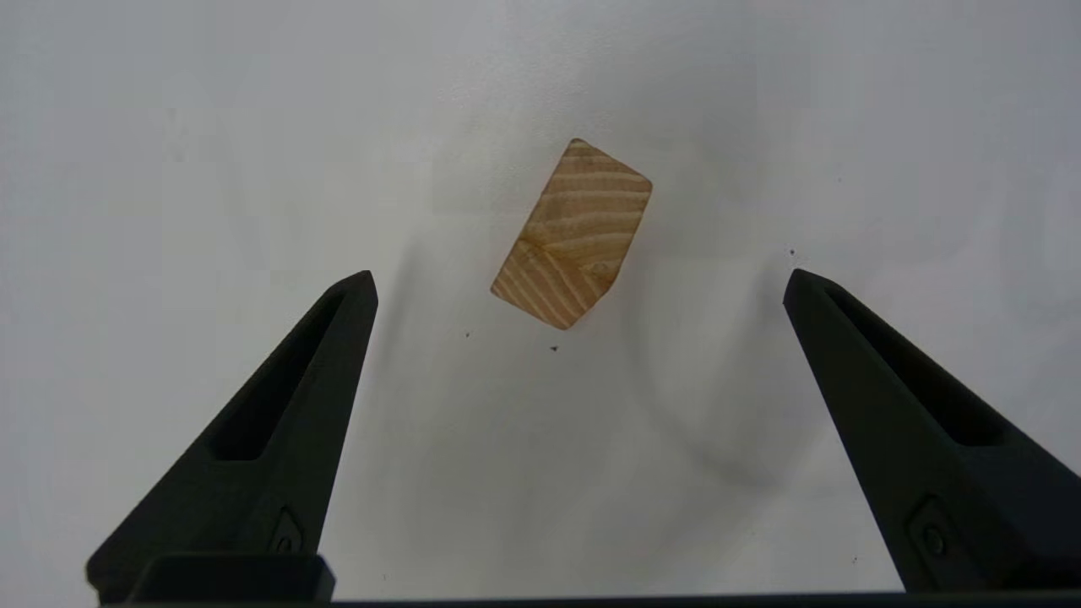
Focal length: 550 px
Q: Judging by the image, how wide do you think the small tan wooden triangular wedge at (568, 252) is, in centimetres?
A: 2.4 centimetres
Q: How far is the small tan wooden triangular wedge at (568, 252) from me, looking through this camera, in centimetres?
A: 12.7 centimetres
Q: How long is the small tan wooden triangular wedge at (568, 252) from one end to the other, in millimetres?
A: 47 millimetres
